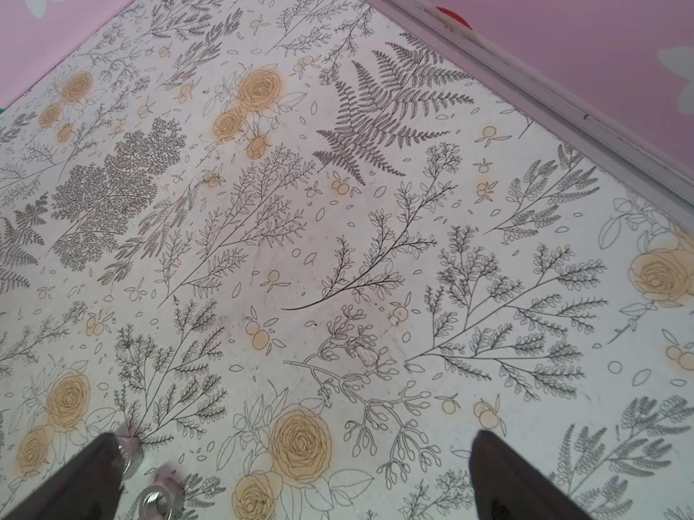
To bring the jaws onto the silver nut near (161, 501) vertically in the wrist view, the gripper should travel 0.148 meters down.
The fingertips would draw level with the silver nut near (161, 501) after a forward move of 0.075 meters.
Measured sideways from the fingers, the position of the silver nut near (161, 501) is 0.087 meters left.
